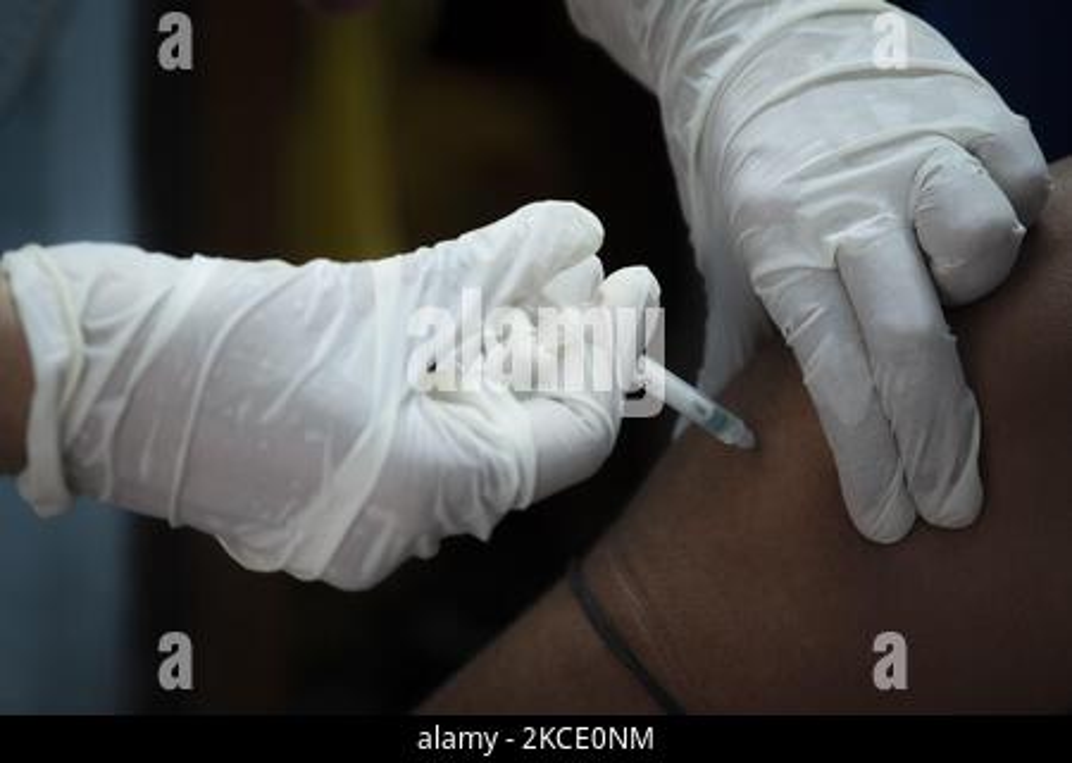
How much length does the glove finger near [915, 370] have? In cm, please. Answer in a sentence. Answer: I make the glove finger near [915, 370] about 8.1 cm.
How far is the black string on shoulder from where the picture was taken? In cm, please. Answer in a sentence. Answer: It's 52.7 cm away.
Determine whether the glove finger near [915, 370] is narrower than 5 cm. (Y/N) Answer: Y
Judging by the image, how wide do you think the syringe is? In cm, please. Tell me briefly. Answer: 0.8 cm wide.
